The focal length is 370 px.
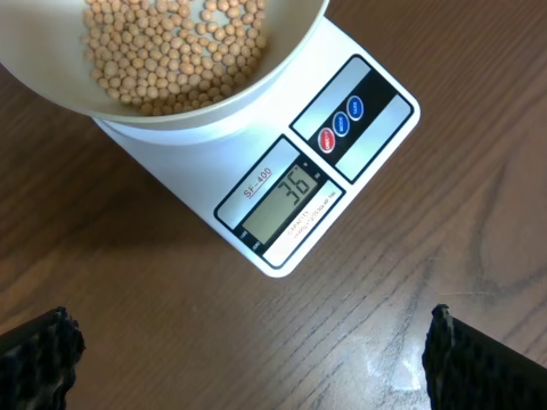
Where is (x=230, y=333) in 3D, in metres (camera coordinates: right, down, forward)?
(-0.029, 0.085, 0.244)

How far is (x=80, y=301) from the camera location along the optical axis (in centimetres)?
24.0

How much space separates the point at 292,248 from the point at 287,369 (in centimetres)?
8.1

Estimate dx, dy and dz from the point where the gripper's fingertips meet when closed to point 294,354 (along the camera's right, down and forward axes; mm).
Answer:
(19, 65, 150)

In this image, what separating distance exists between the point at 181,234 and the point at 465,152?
0.21m

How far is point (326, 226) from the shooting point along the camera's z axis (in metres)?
0.24

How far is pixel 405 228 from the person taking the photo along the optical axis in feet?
0.84

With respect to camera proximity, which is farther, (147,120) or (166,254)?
(166,254)

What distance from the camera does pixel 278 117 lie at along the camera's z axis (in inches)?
9.44

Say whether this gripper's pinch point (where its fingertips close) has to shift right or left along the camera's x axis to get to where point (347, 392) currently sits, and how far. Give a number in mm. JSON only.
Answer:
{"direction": "right", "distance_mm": 53}

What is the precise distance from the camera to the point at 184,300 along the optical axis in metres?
0.24

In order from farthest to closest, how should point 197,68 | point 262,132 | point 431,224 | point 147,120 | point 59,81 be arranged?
point 431,224 → point 262,132 → point 197,68 → point 59,81 → point 147,120

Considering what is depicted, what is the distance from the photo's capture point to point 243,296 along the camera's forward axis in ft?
0.81

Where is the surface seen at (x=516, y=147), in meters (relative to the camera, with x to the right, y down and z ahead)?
(0.172, -0.041, 0.268)

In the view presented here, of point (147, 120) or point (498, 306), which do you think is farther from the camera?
point (498, 306)

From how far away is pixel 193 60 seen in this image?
0.21m

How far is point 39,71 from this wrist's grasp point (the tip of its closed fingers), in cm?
16.0

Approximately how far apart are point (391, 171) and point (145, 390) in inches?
8.70

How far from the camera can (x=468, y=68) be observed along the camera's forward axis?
27.2 centimetres

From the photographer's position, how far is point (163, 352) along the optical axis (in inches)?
9.45

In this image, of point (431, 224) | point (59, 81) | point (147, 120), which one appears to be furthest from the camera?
point (431, 224)

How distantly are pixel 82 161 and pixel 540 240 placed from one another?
32.2cm

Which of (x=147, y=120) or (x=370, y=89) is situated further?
(x=370, y=89)

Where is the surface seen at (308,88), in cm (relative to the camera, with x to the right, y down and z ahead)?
(2.2, -7.6, 24.3)

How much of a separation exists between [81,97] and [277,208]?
0.13 m

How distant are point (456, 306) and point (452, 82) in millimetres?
158

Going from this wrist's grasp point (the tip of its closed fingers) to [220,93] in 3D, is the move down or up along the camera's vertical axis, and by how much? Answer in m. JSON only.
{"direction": "up", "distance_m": 0.099}
